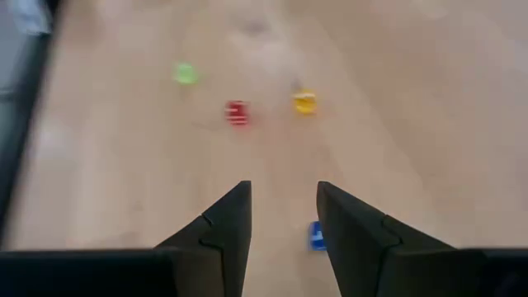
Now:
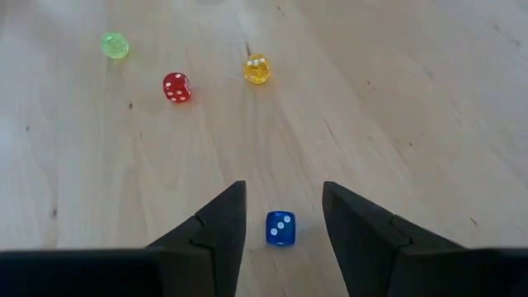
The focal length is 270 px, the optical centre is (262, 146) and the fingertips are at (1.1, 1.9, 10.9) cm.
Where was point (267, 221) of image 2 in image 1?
[309, 229]
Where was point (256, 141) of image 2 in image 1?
[303, 162]
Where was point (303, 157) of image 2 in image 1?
[340, 178]
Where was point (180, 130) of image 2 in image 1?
[239, 149]
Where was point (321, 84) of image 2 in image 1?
[358, 118]
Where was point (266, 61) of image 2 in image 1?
[314, 96]
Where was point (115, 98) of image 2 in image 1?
[185, 118]
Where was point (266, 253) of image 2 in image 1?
[307, 256]
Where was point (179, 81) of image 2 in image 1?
[243, 108]
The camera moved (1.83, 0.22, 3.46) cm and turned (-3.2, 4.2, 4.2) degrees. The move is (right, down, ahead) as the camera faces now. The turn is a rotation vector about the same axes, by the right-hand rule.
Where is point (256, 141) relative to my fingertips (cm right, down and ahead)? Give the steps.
In image 1: (303, 162)
Lens distortion: small
With the camera's turn undone = (303, 162) rotated by (3.2, -4.2, -4.2) degrees = (283, 145)
Disparity in x = 283 - 256 = 27 px
Pixels from centre = 283 - 262 = 21 px
Depth = (focal length * move right - pixels from centre * move ahead) / disparity = (270 * 1.83 - 21 * 3.46) / 27 = (494.1 - 72.66) / 27 = 421.44 / 27 = 15.6 cm
Right of the camera = (x - centre x) * depth / focal length = (256 - 262) * 15.6 / 270 = -0.3 cm
Down from the camera = (y - centre y) * depth / focal length = (141 - 146) * 15.6 / 270 = -0.3 cm
From the fingertips = (right, down, depth) - fingertips = (-0.3, -0.3, 15.6) - (1.1, 1.9, 10.9) = (-1.4, -2.2, 4.7) cm
Is that point where the fingertips would close? no
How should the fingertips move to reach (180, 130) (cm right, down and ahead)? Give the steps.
In image 1: (239, 149)
Lens distortion: small
With the camera's turn undone = (239, 149) rotated by (3.2, -4.2, -4.2) degrees = (219, 136)
Disparity in x = 219 - 180 = 39 px
Pixels from centre = 219 - 262 = -43 px
Depth = (focal length * move right - pixels from centre * move ahead) / disparity = (270 * 1.83 - (-43) * 3.46) / 39 = (494.1 - (-148.78)) / 39 = 642.88 / 39 = 16.5 cm
Right of the camera = (x - centre x) * depth / focal length = (180 - 262) * 16.5 / 270 = -5.0 cm
Down from the camera = (y - centre y) * depth / focal length = (130 - 146) * 16.5 / 270 = -1.0 cm
From the fingertips = (right, down, depth) - fingertips = (-5.0, -1.0, 16.5) - (1.1, 1.9, 10.9) = (-6.1, -2.9, 5.6) cm
Is that point where the fingertips would close? no
